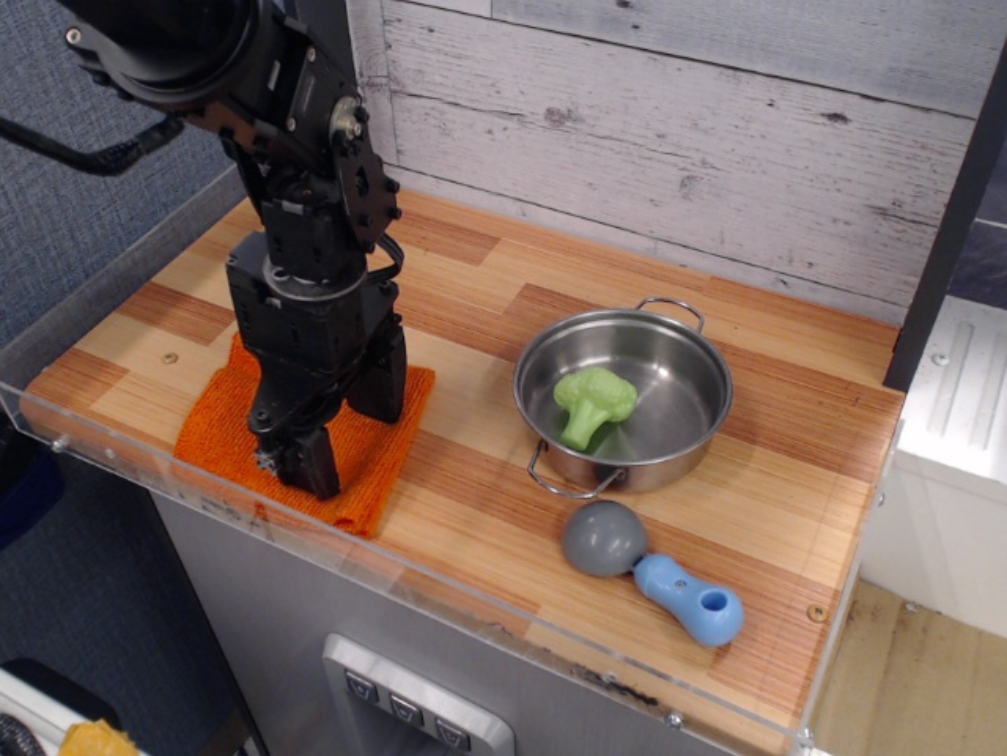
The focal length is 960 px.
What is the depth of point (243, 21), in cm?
24.4
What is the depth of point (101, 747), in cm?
26.2
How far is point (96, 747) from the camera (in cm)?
26.2
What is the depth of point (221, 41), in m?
0.242
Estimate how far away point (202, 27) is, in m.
0.237
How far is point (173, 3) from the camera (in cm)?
22.4
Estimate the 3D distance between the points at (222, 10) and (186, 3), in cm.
1.4
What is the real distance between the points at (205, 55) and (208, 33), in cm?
0.6
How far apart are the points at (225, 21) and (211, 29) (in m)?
0.004
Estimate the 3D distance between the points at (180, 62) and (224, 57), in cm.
1.1
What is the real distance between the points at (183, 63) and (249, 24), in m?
0.020
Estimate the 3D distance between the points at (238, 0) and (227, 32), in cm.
0.8
